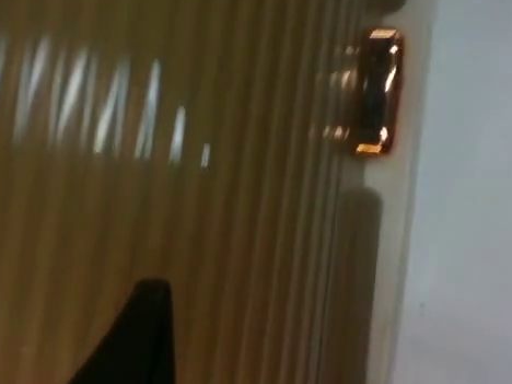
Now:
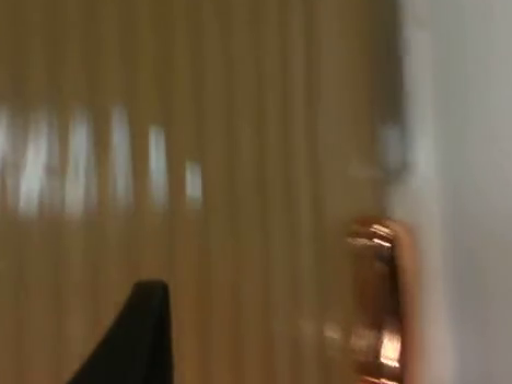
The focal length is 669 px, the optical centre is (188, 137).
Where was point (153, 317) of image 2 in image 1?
on the gripper
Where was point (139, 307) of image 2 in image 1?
on the gripper
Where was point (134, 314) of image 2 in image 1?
on the gripper
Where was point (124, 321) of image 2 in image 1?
on the gripper
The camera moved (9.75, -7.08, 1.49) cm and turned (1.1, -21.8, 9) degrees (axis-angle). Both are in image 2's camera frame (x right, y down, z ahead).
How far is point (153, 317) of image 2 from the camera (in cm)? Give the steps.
In image 1: it moves with the camera, so can't triangulate
Depth by eye ≈ 10.0 cm
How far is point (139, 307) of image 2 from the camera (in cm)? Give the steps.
In image 1: it moves with the camera, so can't triangulate
Depth by eye ≈ 10.4 cm
